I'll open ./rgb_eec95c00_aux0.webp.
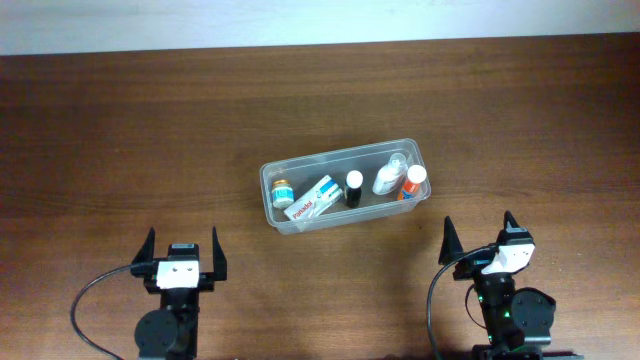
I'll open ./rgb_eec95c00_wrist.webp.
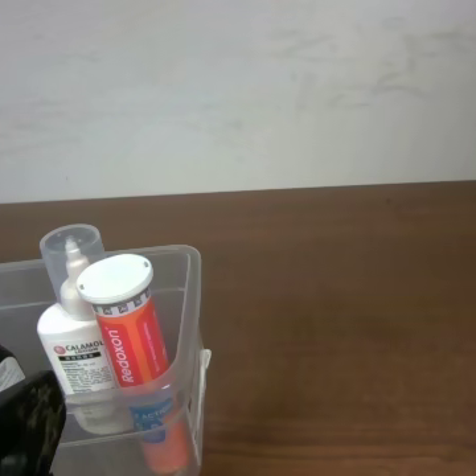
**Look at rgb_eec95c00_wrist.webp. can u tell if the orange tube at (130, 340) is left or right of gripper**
My answer: left.

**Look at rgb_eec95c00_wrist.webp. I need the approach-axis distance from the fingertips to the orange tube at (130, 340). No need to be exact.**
That'd be 9 cm.

